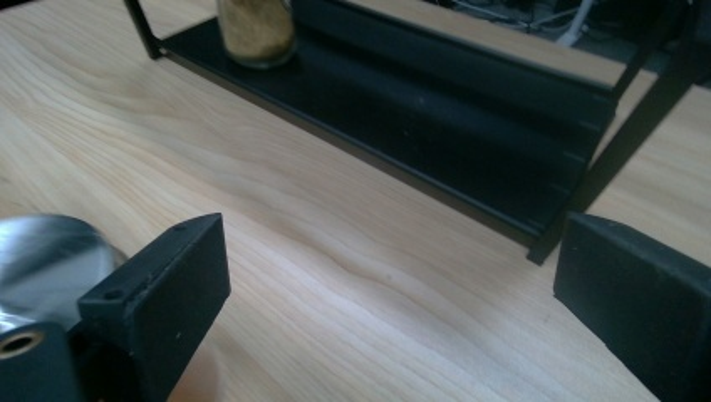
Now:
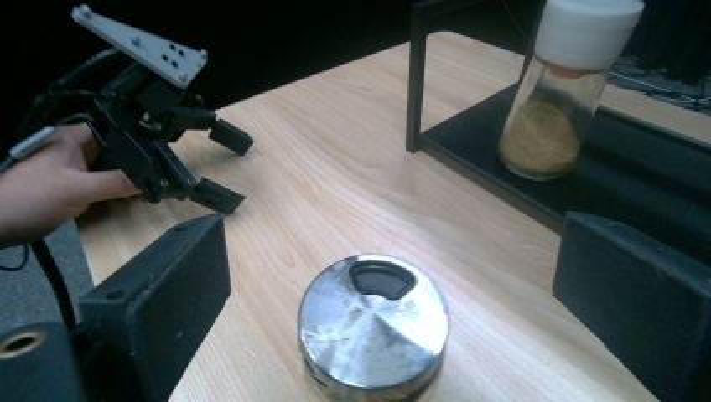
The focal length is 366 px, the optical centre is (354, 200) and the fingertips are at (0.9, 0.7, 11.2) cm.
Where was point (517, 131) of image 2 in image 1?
[226, 19]
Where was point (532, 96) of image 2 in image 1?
out of view
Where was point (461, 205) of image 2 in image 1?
[190, 100]
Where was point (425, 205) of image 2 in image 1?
[151, 105]
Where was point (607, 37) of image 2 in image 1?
out of view
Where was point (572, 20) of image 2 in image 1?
out of view
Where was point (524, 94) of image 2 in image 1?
out of view
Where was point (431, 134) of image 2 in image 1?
[173, 40]
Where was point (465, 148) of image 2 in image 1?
[202, 48]
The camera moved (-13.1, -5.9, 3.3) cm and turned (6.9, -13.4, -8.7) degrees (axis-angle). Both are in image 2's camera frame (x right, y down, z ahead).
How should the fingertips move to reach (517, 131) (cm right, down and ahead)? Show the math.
In image 1: (226, 19)
Lens distortion: small
Without the rotation = (226, 19) rotated by (-6.9, 13.4, 8.7) degrees = (343, 68)
Parallax in x = 343 − 517 = -174 px
Pixels from centre = 343 − 354 = -11 px
Depth = (focal length × move right − pixels from centre × move ahead) / parallax = (366 × (-13.1) − (-11) × 3.3) / (-174) = (-4794.6 − (-36.3)) / (-174) = -4758.3 / (-174) = 27.3 cm
Right of the camera = (x − centre x) × depth / focal length = (517 − 354) × 27.3 / 366 = 12.2 cm
Down from the camera = (y − centre y) × depth / focal length = (131 − 200) × 27.3 / 366 = -5.1 cm
From the fingertips = (right, down, depth) − fingertips = (12.2, -5.1, 27.3) − (0.9, 0.7, 11.2) = (11.3, -5.8, 16.1) cm
Between the fingers? no
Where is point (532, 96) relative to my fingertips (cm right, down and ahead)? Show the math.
In image 1: out of view, so can't triangulate
Estimated depth ≈ 25.5 cm
Right of the camera = (x − centre x) × depth / focal length = (532 − 354) × 25.5 / 366 = 12.4 cm
Down from the camera = (y − centre y) × depth / focal length = (96 − 200) × 25.5 / 366 = -7.2 cm
From the fingertips = (right, down, depth) − fingertips = (12.4, -7.2, 25.5) − (0.9, 0.7, 11.2) = (11.5, -7.9, 14.3) cm
Between the fingers? no
